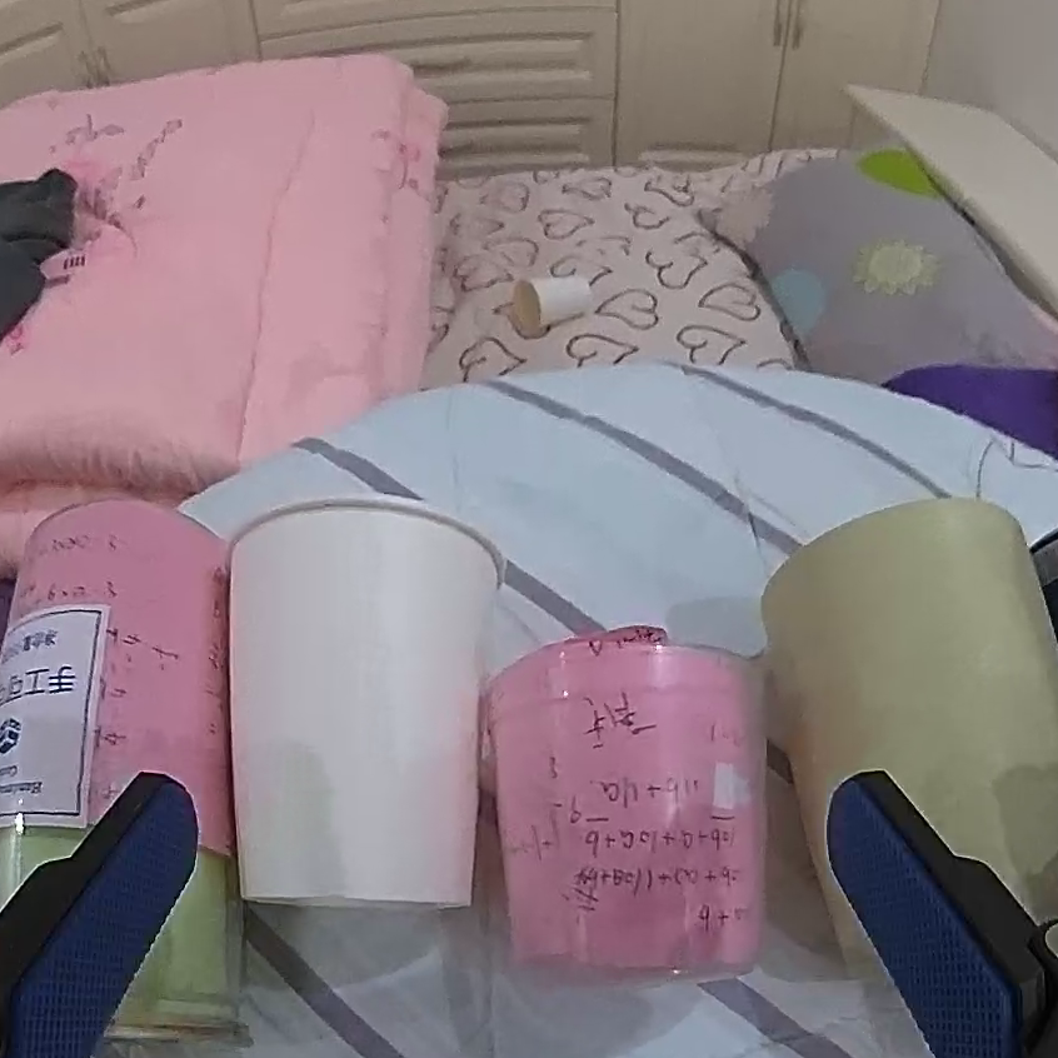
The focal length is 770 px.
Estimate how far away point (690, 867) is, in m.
0.135
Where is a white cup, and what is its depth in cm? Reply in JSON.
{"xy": [360, 600], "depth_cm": 16.3}
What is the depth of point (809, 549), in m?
0.169
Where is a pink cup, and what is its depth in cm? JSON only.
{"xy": [632, 753], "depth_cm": 14.3}
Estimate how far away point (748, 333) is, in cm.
97.7
